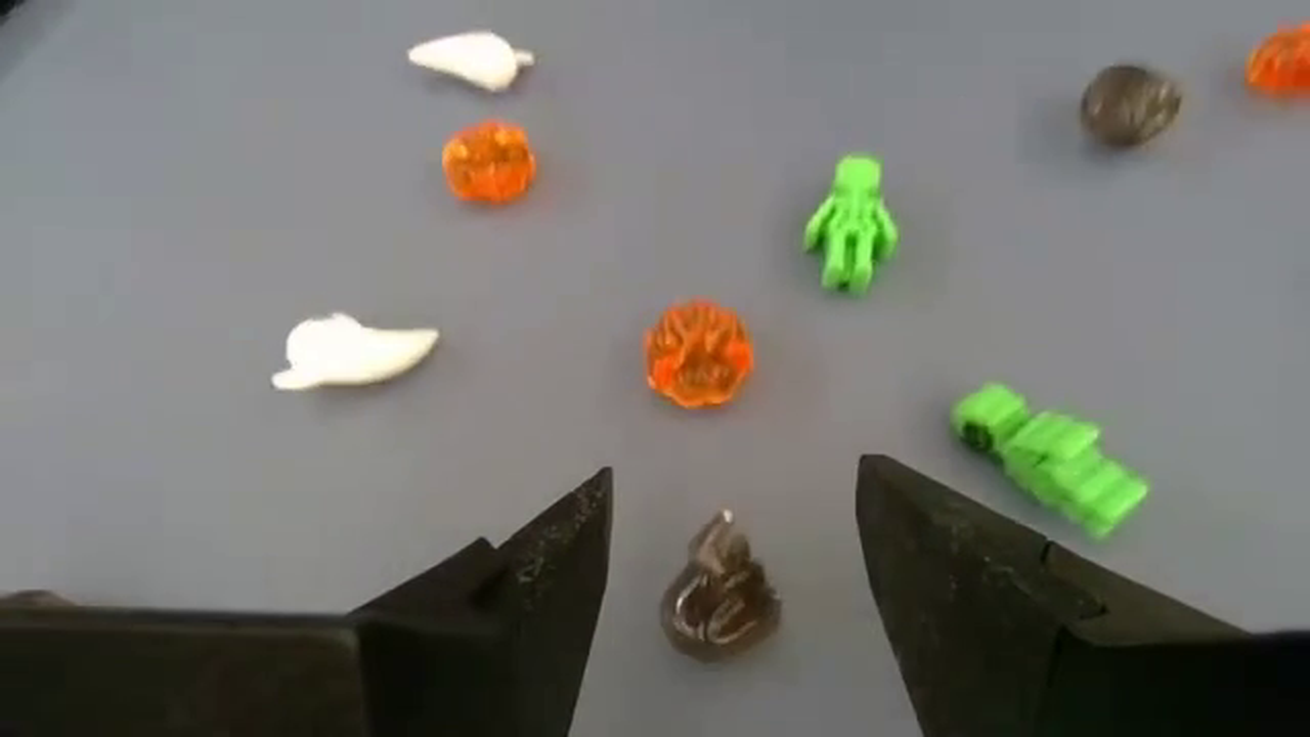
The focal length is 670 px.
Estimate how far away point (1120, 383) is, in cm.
14.2
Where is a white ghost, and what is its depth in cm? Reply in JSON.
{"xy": [342, 355], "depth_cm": 14.8}
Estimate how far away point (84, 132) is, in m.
0.205
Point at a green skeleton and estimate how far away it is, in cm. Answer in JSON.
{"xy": [852, 228], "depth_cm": 15.4}
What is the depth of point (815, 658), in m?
0.120
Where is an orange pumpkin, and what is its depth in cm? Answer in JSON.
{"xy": [488, 162], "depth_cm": 17.3}
